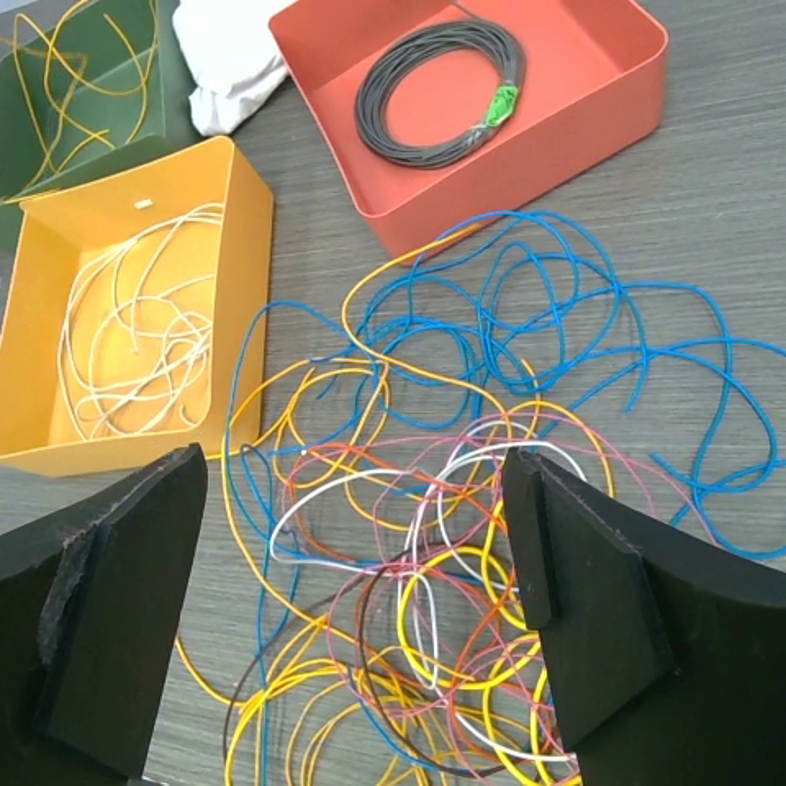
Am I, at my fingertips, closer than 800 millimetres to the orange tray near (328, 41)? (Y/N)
Y
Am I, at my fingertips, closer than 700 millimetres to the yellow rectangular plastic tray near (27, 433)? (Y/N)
Y
